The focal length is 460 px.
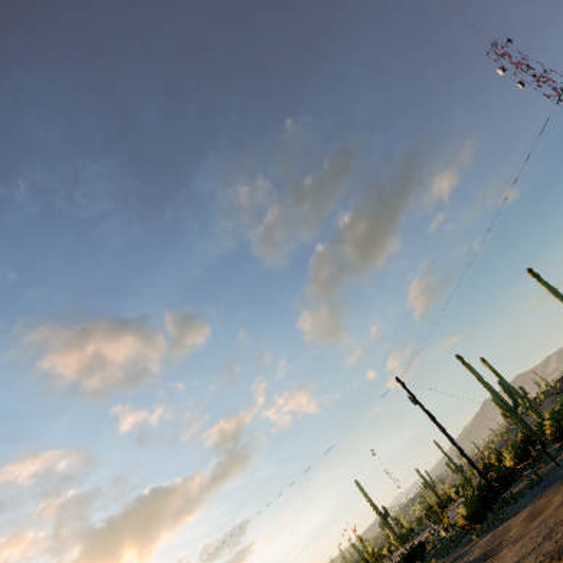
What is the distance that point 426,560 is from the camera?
2367 centimetres

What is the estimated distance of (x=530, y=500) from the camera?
1756cm

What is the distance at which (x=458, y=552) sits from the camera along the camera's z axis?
796 inches

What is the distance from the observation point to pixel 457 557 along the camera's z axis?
18.8 m

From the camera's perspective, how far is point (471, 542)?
19718 millimetres

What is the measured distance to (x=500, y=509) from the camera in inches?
831

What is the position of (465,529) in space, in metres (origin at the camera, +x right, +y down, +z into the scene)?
(9.79, 13.13, 22.54)

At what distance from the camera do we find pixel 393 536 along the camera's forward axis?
58.8m

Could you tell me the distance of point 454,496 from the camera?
6395cm

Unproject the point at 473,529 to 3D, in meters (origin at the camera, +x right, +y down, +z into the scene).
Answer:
(9.50, 12.28, 21.02)

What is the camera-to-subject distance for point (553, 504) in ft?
44.9
